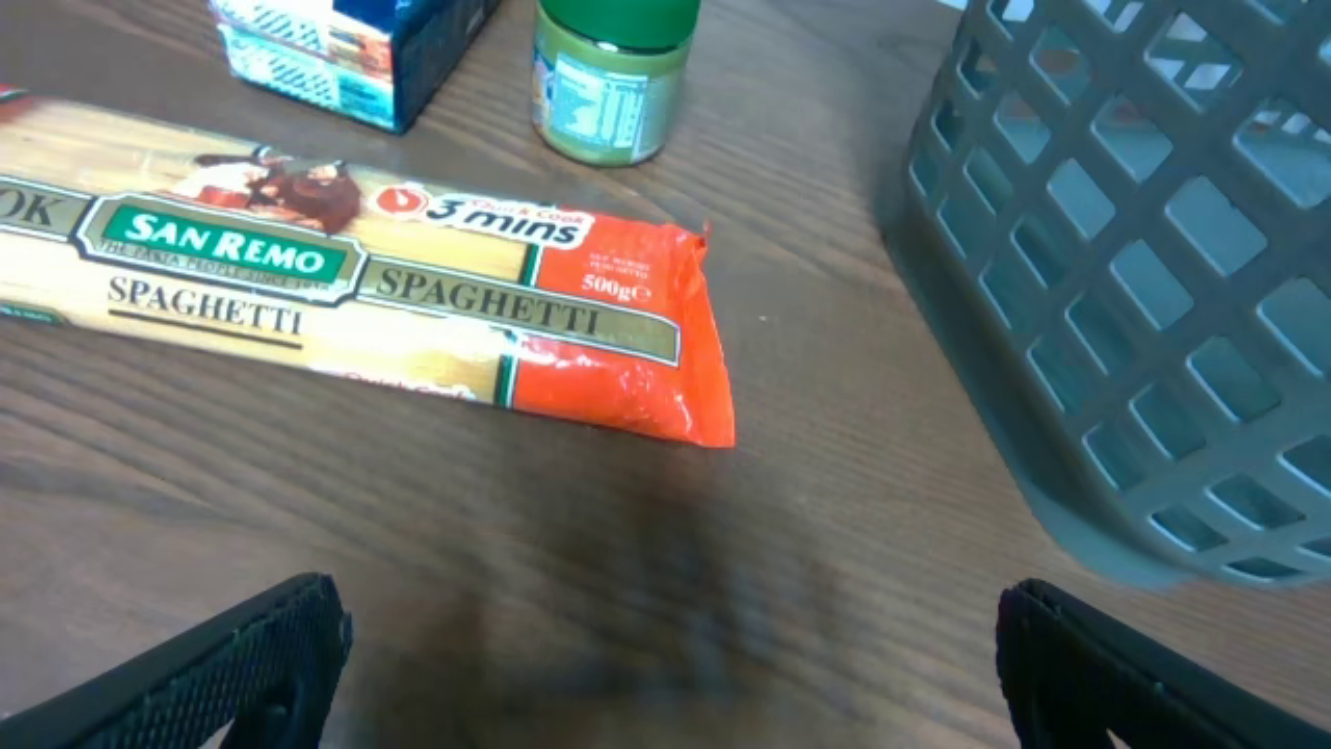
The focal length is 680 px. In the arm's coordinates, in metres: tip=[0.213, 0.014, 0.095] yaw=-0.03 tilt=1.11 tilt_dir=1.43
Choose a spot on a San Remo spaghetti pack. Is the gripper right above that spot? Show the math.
San Remo spaghetti pack: pixel (196, 240)
Going straight down, the gripper lands at: (572, 733)
Error right in the image ~ -0.132 m
Error up in the image ~ 0.123 m
Image right, in the arm's axes = (cos(yaw), sin(yaw)) = (cos(-0.03), sin(-0.03)) = (1.000, -0.030)
Image up, in the arm's axes = (-sin(yaw), cos(yaw)) = (0.030, 1.000)
Move = error right * image right + error up * image up = -0.132 * (1.000, -0.030) + 0.123 * (0.030, 1.000) = (-0.128, 0.127) m
Goal = tip + move = (0.213, 0.014) + (-0.128, 0.127) = (0.085, 0.141) m
Distance to move = sqrt((-0.128)**2 + 0.127**2) = 0.180 m
Lined up (within 0.02 m)? 0.180 >= 0.02, so no
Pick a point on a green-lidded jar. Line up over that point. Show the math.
Green-lidded jar: pixel (612, 42)
Going straight down, the gripper lands at: (572, 733)
Error right in the image ~ -0.016 m, ignoring height (the point only appears right of the landing spot because of the viewpoint)
Error up in the image ~ 0.230 m
Image right, in the arm's axes = (cos(yaw), sin(yaw)) = (cos(-0.03), sin(-0.03)) = (1.000, -0.030)
Image up, in the arm's axes = (-sin(yaw), cos(yaw)) = (0.030, 1.000)
Move = error right * image right + error up * image up = -0.016 * (1.000, -0.030) + 0.230 * (0.030, 1.000) = (-0.009, 0.230) m
Goal = tip + move = (0.213, 0.014) + (-0.009, 0.230) = (0.204, 0.244) m
Distance to move = sqrt((-0.009)**2 + 0.230**2) = 0.230 m
Lined up before moving (within 0.02 m)? 0.230 >= 0.02, so no
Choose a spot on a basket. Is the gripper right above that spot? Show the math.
Basket: pixel (1119, 155)
Going straight down, the gripper lands at: (572, 733)
Error right in the image ~ 0.135 m
Error up in the image ~ 0.142 m
Image right, in the arm's axes = (cos(yaw), sin(yaw)) = (cos(-0.03), sin(-0.03)) = (1.000, -0.030)
Image up, in the arm's axes = (-sin(yaw), cos(yaw)) = (0.030, 1.000)
Move = error right * image right + error up * image up = 0.135 * (1.000, -0.030) + 0.142 * (0.030, 1.000) = (0.139, 0.138) m
Goal = tip + move = (0.213, 0.014) + (0.139, 0.138) = (0.352, 0.152) m
Distance to move = sqrt(0.139**2 + 0.138**2) = 0.196 m
Lined up (within 0.02 m)? 0.196 >= 0.02, so no
